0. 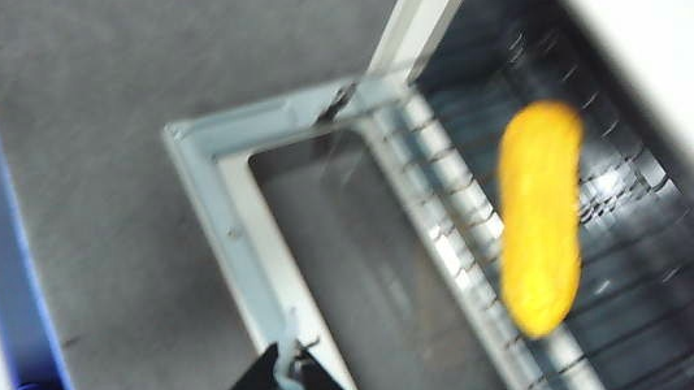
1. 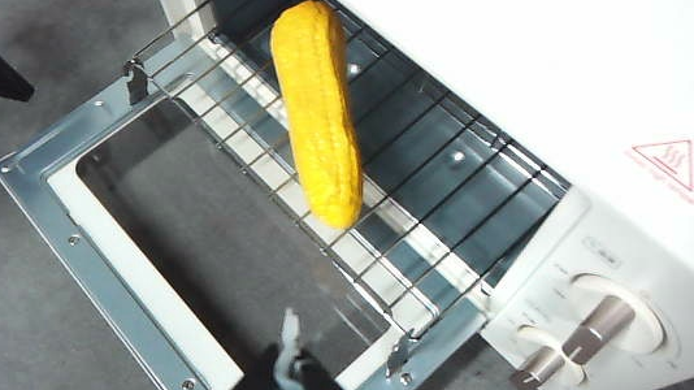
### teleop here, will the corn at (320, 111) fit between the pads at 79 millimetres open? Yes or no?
yes

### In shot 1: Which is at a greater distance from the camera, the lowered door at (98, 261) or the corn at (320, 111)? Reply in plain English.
Given the lowered door at (98, 261) and the corn at (320, 111), the farther one from the lens is the lowered door.

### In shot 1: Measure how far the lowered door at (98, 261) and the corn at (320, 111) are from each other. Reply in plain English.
A straight line from the lowered door at (98, 261) to the corn at (320, 111) would be 164 millimetres long.

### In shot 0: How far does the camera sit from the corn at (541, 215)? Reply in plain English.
In camera coordinates, the corn at (541, 215) has a depth of 303 millimetres.

